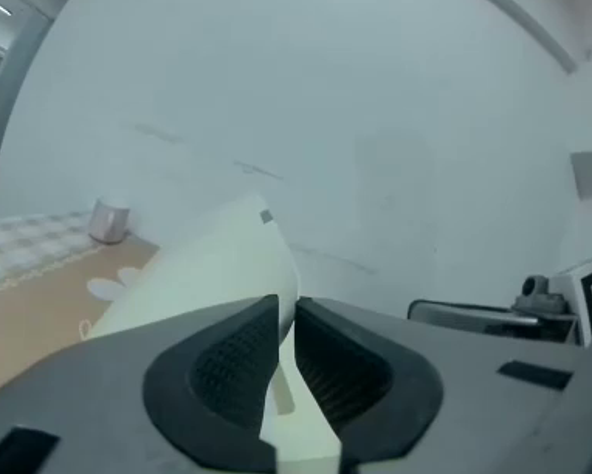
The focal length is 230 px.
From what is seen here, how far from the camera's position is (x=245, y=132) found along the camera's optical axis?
538 millimetres

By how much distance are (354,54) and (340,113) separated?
7.55 inches

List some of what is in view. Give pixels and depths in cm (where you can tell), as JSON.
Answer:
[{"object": "cream lid", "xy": [199, 271]}, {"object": "small pale pot", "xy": [110, 222], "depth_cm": 42.9}]

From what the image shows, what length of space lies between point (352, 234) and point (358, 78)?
1.415 feet

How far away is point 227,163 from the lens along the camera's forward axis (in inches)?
21.62

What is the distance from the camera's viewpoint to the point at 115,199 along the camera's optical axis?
0.539 m

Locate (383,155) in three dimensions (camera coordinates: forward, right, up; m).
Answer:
(0.583, 0.239, 0.212)

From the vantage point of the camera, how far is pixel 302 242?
60.5 centimetres

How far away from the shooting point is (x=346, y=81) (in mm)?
535

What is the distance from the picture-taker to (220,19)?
0.464 meters

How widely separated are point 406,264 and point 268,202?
424 mm

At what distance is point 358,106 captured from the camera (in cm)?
55.1

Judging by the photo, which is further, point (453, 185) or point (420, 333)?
point (453, 185)

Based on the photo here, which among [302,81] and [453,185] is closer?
[302,81]

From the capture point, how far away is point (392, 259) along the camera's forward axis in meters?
0.641

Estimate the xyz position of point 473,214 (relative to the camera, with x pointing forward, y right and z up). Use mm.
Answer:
(647, 559, 48)

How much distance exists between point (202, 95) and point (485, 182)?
90.0 centimetres

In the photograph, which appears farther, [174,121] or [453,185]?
[453,185]
